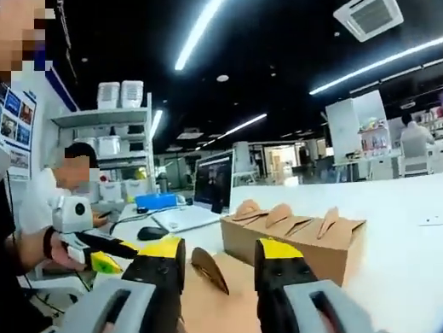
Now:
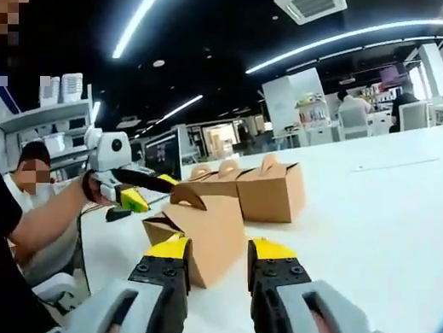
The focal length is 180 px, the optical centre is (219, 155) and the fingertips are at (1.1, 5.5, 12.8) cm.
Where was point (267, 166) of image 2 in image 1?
[329, 224]
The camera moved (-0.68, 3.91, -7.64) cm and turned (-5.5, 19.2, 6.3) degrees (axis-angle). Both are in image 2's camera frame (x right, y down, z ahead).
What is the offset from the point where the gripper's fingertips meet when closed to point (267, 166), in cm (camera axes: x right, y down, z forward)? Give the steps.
In image 1: (329, 224)
Lens distortion: too large to triangulate
Depth ~ 32.2 cm
Right of the camera ~ 8.9 cm
Down from the camera ~ 2.0 cm
From the fingertips = (right, down, depth) - fingertips = (8.9, 2.0, 32.2) - (1.1, 5.5, 12.8) = (7.8, -3.5, 19.4) cm
Is that point where the fingertips would close? no
